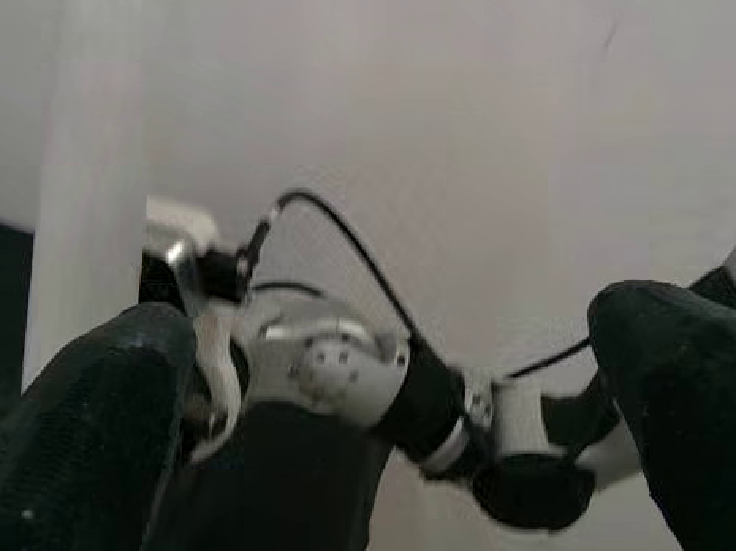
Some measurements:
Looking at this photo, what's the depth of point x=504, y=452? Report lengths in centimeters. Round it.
I'd estimate 36 cm.
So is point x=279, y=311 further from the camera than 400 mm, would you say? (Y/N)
N
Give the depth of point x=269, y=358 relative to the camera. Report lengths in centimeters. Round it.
The camera is 33 cm from point x=269, y=358.
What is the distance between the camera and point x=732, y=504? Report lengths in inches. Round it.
It's 3 in away.
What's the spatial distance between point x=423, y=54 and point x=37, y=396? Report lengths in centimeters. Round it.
It comes to 59 cm.
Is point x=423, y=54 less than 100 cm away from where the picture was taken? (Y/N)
Y
